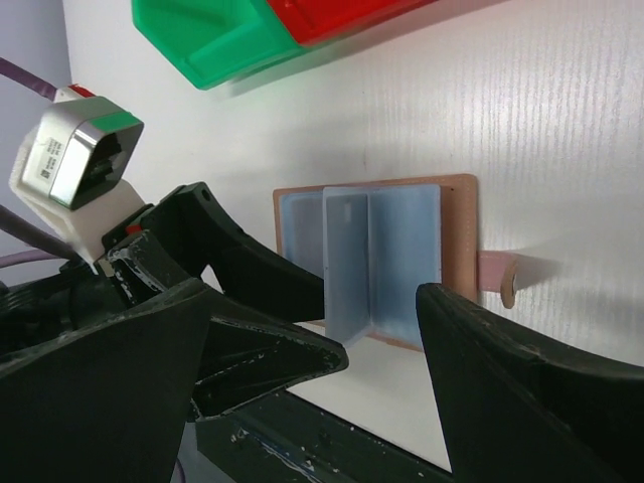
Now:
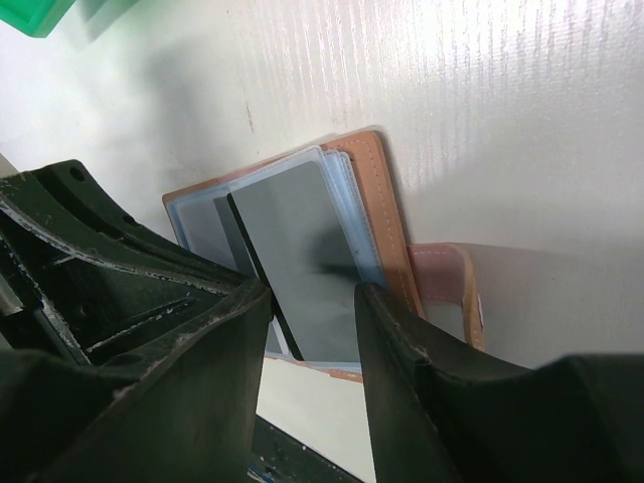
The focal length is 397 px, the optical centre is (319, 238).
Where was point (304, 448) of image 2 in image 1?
[352, 428]
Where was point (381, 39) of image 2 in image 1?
[472, 121]
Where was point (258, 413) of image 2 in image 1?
[311, 400]
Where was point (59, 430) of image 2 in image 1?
on the gripper
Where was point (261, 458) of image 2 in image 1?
[301, 448]
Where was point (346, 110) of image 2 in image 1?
[442, 159]
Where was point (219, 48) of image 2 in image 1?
[351, 113]
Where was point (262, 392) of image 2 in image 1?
[321, 379]
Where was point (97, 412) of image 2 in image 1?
on the gripper
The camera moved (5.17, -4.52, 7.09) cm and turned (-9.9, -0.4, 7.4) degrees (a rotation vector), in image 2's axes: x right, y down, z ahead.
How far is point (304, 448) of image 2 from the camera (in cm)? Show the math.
In image 1: (352, 428)
Lens distortion: small
Without the rotation = (352, 428) rotated by (9.9, 0.4, -7.4) degrees = (371, 344)
Parallax in y = 344 - 448 = -104 px
Pixels from centre = 344 - 238 = 106 px
Depth = (focal length × move down - pixels from centre × move ahead) / parallax = (397 × (-4.52) - 106 × 7.09) / (-104) = (-1794.44 - 751.54) / (-104) = -2545.98 / (-104) = 24.5 cm
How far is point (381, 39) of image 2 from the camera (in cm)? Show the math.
In image 1: (472, 121)
Lens distortion: small
Without the rotation = (472, 121) rotated by (9.9, 0.4, -7.4) degrees = (465, 20)
Parallax in x = 465 - 381 = 84 px
Pixels from centre = 465 - 319 = 146 px
Depth = (focal length × move right - pixels from centre × move ahead) / parallax = (397 × 5.17 - 146 × 7.09) / 84 = (2052.49 - 1035.14) / 84 = 1017.35 / 84 = 12.1 cm
